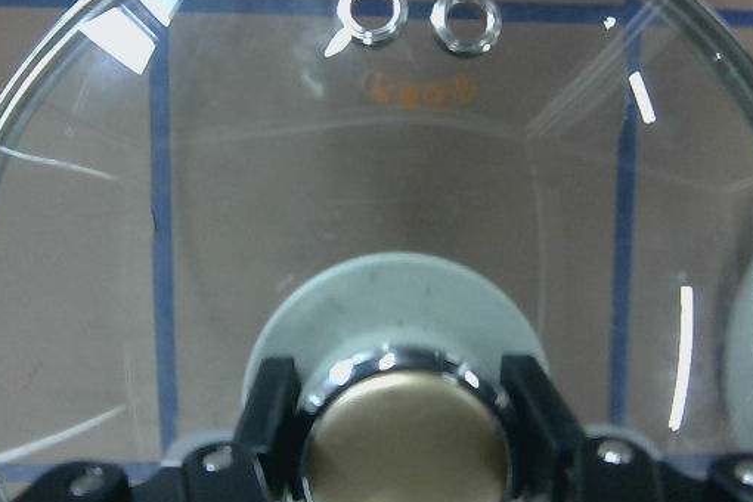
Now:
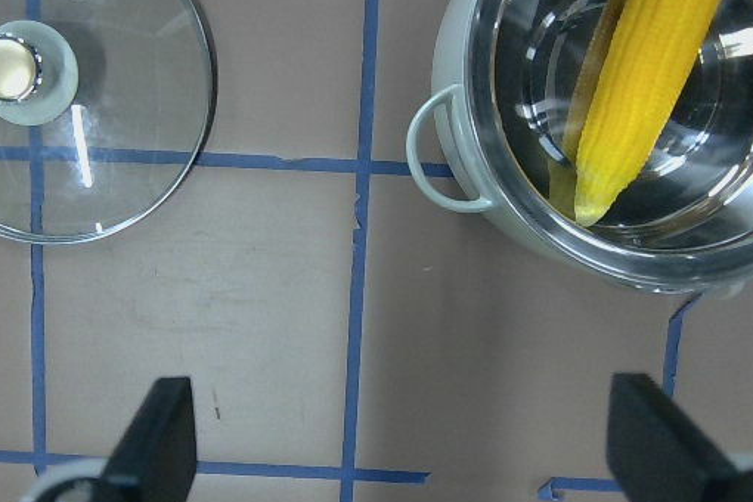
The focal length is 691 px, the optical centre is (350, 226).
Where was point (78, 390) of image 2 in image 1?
out of view
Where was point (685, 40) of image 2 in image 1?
out of view
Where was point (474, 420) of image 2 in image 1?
out of view
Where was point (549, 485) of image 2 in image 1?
out of view
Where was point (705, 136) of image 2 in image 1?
out of view
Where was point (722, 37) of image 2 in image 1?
out of view
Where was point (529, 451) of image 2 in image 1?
out of view
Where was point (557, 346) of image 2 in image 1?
out of view
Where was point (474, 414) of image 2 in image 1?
out of view
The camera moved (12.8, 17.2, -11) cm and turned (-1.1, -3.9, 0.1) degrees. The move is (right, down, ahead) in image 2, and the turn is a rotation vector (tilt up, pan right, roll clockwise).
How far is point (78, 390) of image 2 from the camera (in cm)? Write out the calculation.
Same point in image 1: out of view, so can't triangulate
Estimated depth ≈ 52.7 cm
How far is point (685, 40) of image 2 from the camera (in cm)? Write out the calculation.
Same point in image 1: out of view, so can't triangulate
Estimated depth ≈ 40.6 cm
